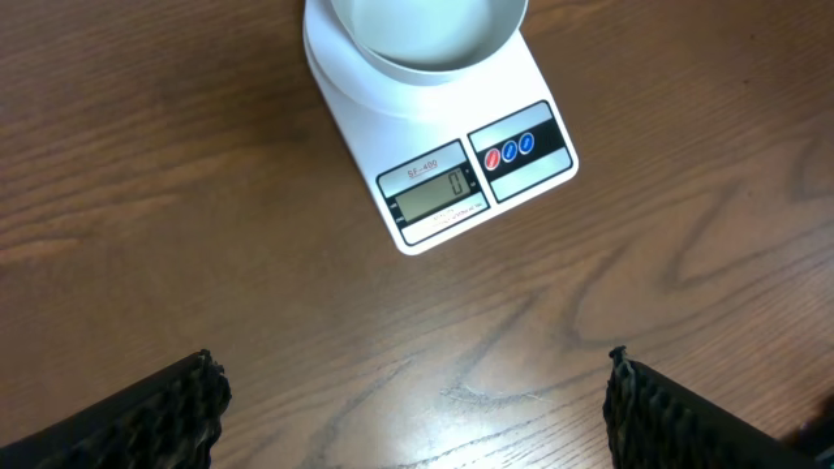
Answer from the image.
Measure the gap from the fingertips to the red button located at column 493, row 155.
A: 238 mm B: 757 mm C: 424 mm D: 1350 mm
A
Measure the gap from the fingertips to the grey display.
A: 508 mm B: 334 mm C: 144 mm D: 219 mm
D
Measure the gap from the fingertips to the scale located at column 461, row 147.
A: 462 mm B: 233 mm C: 117 mm D: 916 mm
B
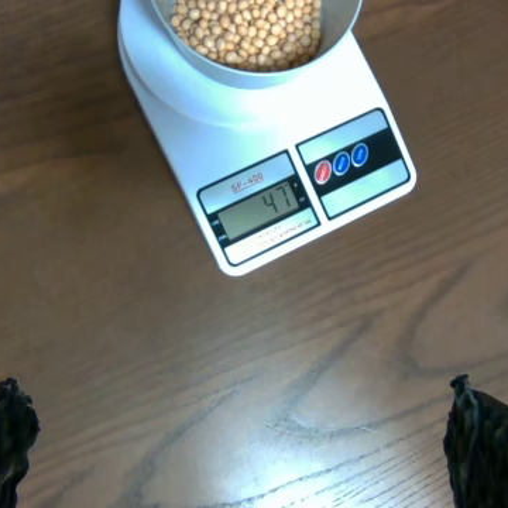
Measure the gap from the fingertips to the scale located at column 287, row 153.
A: 111 mm B: 234 mm
B
Measure the gap from the fingertips to the display located at column 267, row 205.
A: 49 mm B: 104 mm C: 23 mm D: 218 mm
D
